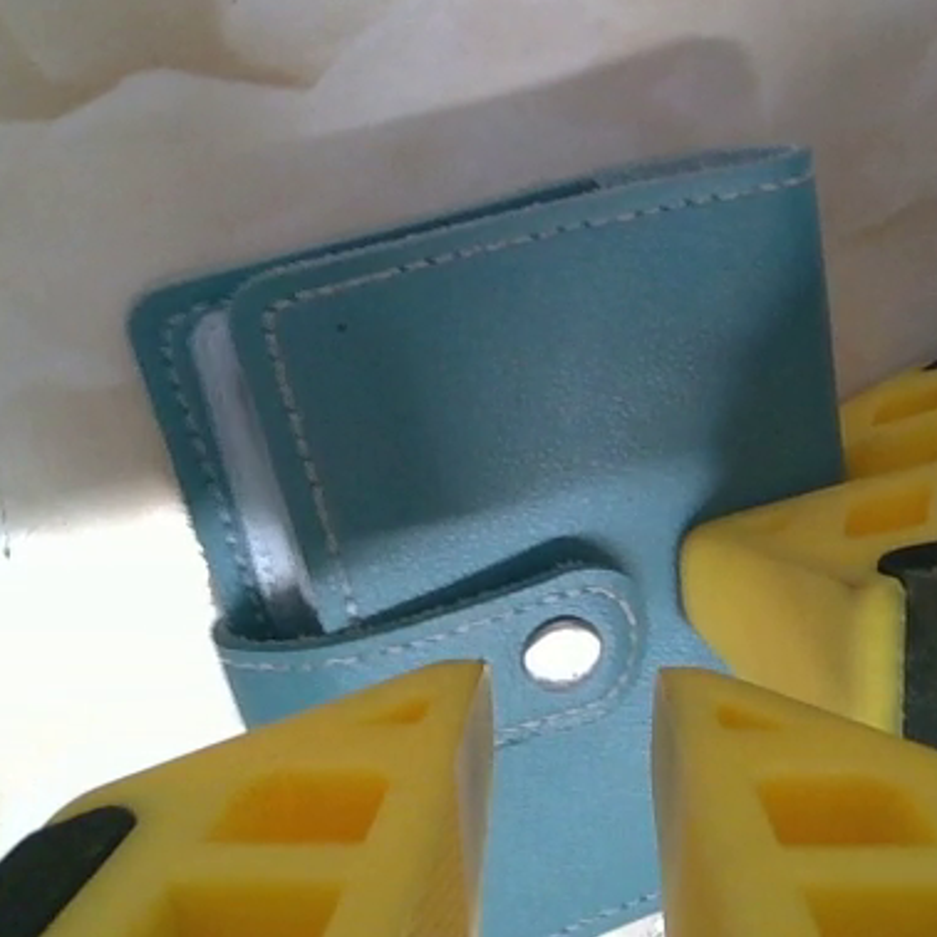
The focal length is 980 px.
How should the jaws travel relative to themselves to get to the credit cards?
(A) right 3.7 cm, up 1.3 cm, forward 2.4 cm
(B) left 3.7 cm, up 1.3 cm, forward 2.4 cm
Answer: (B) left 3.7 cm, up 1.3 cm, forward 2.4 cm
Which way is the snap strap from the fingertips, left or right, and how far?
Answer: Left 1.8 cm
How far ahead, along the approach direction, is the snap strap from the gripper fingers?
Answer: 1.7 cm
